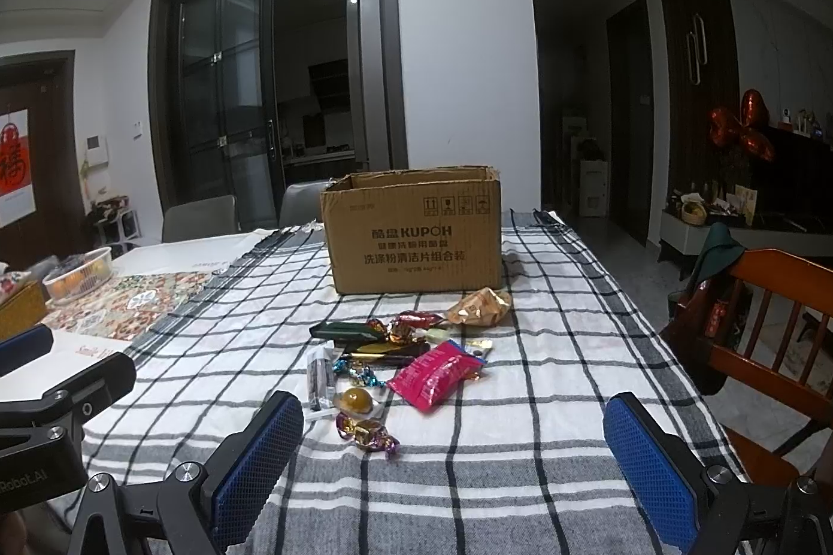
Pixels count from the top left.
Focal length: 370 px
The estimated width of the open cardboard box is 0.229 metres.
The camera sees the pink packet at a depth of 0.311 metres.
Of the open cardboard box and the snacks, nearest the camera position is the snacks.
